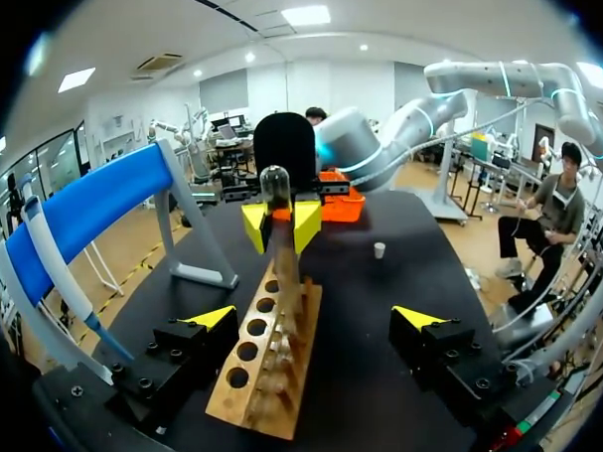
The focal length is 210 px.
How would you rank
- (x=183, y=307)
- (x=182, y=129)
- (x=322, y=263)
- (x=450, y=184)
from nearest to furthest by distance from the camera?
(x=183, y=307) < (x=322, y=263) < (x=182, y=129) < (x=450, y=184)

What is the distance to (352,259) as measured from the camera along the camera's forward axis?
1.337 ft

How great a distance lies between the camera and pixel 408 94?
3.980m

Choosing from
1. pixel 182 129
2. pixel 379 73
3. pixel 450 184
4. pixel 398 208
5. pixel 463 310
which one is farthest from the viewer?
pixel 379 73

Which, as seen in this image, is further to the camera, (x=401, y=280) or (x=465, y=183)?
(x=465, y=183)

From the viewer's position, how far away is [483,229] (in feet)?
5.839

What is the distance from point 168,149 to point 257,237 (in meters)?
0.233

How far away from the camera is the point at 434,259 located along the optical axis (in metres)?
0.382

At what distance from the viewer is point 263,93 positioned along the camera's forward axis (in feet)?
15.270

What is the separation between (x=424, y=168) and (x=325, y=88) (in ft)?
9.757

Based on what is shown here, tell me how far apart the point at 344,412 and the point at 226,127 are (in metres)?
2.878

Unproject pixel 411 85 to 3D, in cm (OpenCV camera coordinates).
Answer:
(264.6, -350.4, 383.0)

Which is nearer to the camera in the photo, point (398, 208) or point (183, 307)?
point (183, 307)

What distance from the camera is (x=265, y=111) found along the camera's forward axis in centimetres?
490.1

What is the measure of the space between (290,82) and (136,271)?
5066 millimetres

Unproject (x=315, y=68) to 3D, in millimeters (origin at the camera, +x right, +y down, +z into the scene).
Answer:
(275, -3817, 4038)

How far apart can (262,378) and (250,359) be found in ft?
0.141

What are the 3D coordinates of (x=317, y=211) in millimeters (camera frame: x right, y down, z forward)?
(13, -12, 166)

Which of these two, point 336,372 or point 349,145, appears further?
point 349,145

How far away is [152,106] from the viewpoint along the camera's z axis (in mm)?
3505

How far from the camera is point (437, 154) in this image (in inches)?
166.96

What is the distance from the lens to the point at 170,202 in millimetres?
1438

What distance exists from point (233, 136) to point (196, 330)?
110.55 inches
